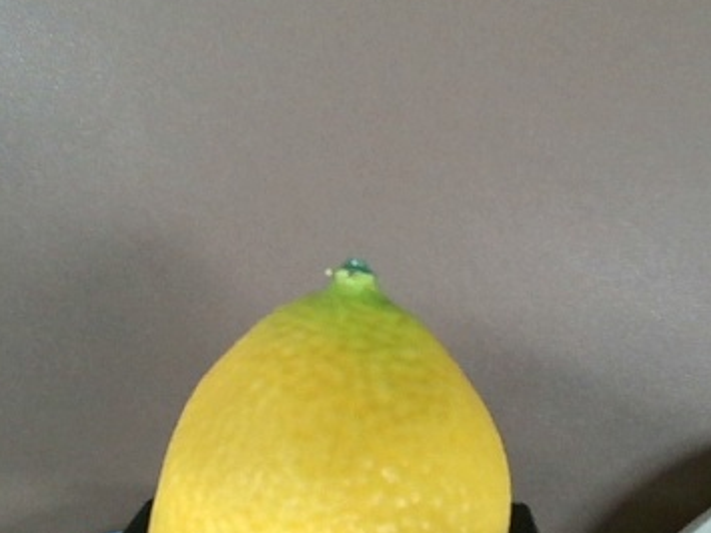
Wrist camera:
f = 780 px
- I want the one farther from the camera, the point at (435, 355) or the point at (465, 45).
- the point at (465, 45)
- Depth to the lemon located at (327, 519), please. Measure in mm.
- about 106 millimetres
- How far apart are the point at (207, 171) and the lemon located at (327, 519) in real space, point to point, in mm?
- about 163 millimetres
- Given 600 millimetres, is the point at (571, 519) nearer the camera than that? True or false?
- true
